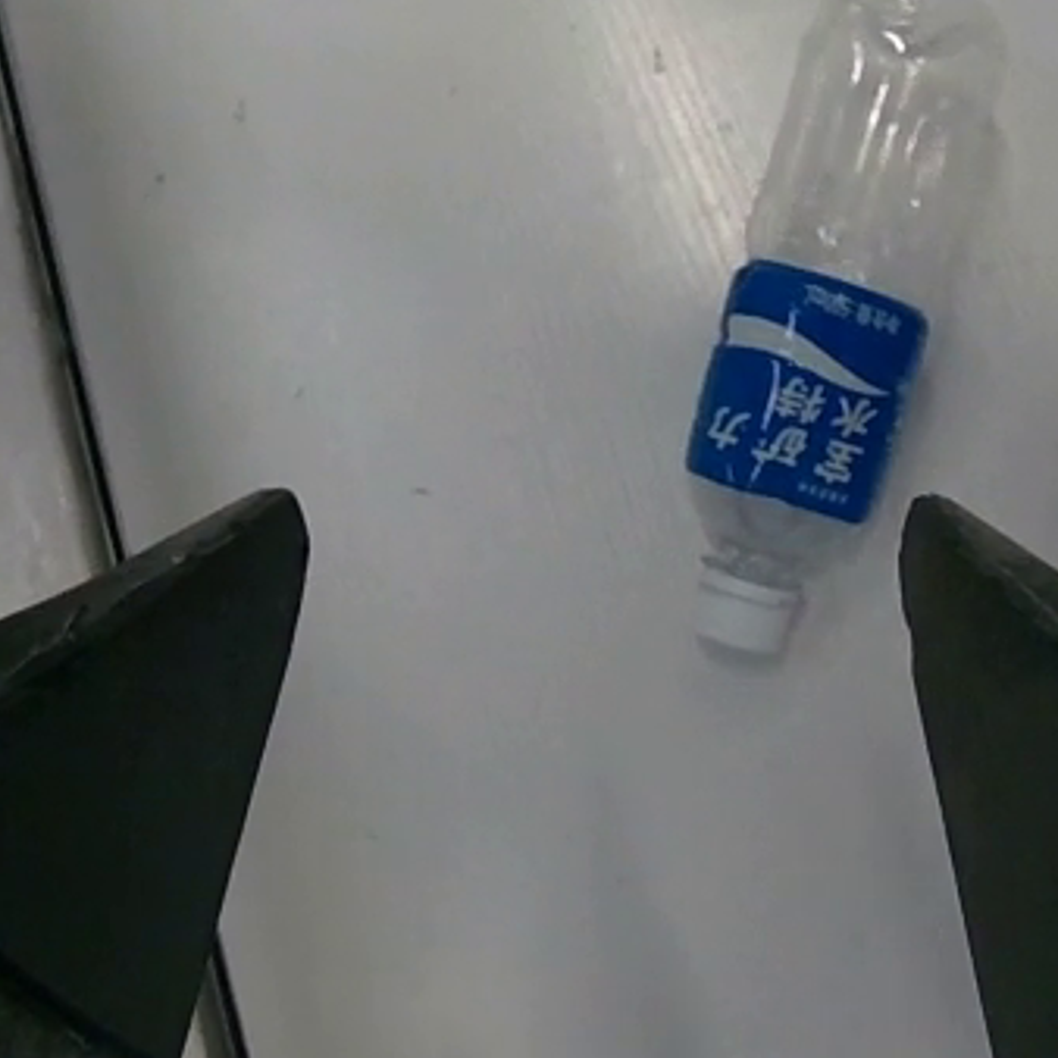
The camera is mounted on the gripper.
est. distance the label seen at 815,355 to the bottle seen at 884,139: 10.4 cm
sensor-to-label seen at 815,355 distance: 35.8 cm
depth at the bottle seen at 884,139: 42.2 cm
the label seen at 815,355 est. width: 5.9 cm
